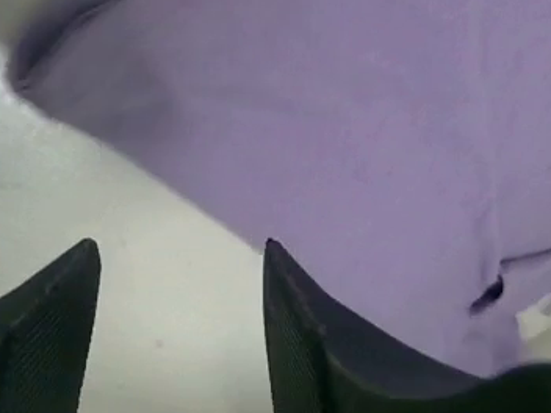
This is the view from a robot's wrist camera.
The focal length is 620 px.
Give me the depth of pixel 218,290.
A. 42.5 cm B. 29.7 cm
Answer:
B
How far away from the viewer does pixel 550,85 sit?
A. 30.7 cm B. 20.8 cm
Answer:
A
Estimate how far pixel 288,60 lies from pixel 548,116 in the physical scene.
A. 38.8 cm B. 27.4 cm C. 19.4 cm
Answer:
C
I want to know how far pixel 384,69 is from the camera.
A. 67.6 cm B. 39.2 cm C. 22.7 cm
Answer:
C
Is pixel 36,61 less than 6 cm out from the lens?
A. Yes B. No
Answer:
B
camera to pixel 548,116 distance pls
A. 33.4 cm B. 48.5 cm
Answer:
A
